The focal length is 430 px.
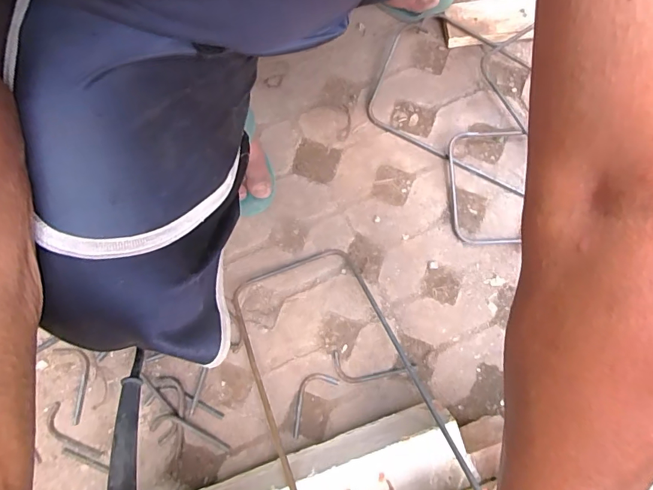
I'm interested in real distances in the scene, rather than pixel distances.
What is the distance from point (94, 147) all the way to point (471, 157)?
500mm

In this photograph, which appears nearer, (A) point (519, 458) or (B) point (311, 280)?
(A) point (519, 458)

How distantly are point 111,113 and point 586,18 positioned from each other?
244 millimetres

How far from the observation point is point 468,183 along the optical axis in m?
0.605

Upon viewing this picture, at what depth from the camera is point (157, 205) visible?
0.840 ft

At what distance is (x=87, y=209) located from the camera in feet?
0.778

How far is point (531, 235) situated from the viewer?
0.702 feet

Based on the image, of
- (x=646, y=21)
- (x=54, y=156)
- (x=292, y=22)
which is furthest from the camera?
(x=292, y=22)

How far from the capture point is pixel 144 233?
0.245m

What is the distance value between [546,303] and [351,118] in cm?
47.8

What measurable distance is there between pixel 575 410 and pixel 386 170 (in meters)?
0.458

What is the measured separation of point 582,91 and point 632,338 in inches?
3.73

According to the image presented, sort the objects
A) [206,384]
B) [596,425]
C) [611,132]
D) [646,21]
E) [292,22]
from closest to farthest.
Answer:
[646,21]
[611,132]
[596,425]
[292,22]
[206,384]

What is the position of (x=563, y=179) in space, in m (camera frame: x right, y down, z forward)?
(0.099, -0.027, 0.181)

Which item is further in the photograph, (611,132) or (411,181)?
(411,181)

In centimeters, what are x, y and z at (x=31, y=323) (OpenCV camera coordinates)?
(-15.0, 4.0, 22.0)

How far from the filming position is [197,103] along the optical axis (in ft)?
0.965

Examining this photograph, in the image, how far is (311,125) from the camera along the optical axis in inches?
24.42

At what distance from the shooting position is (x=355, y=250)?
587 millimetres

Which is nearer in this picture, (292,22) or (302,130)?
(292,22)

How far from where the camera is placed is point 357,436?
1.566 feet

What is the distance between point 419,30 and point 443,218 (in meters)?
0.282

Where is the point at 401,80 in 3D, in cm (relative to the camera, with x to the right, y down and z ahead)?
(10.9, -24.0, 63.4)
